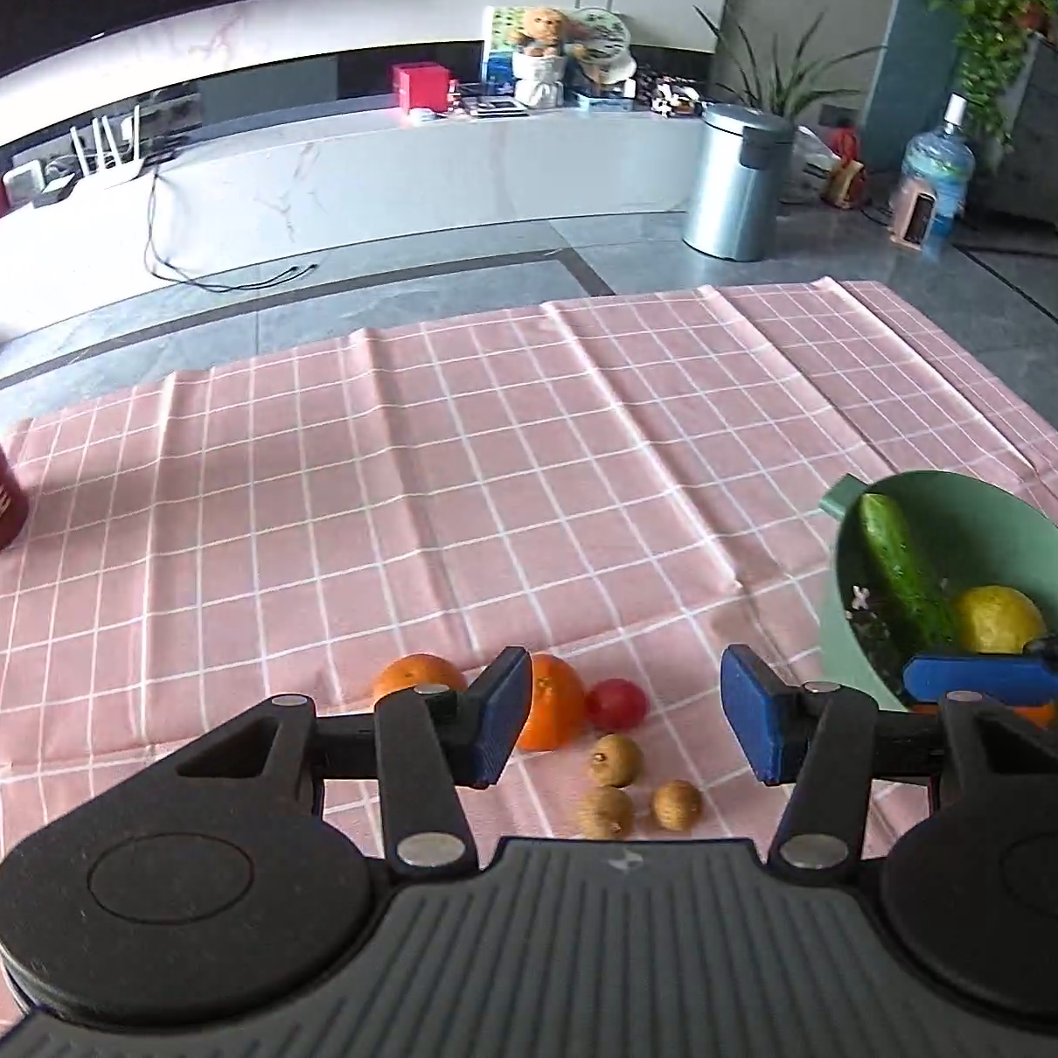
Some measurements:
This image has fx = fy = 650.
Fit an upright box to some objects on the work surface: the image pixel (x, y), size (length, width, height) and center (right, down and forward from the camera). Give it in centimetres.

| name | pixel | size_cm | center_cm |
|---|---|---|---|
| brown round fruit | [615, 760] | [2.3, 1.9, 2.3] | [3.8, 11.2, 29.3] |
| red round fruit | [615, 704] | [3.0, 2.1, 2.0] | [4.1, 9.0, 31.5] |

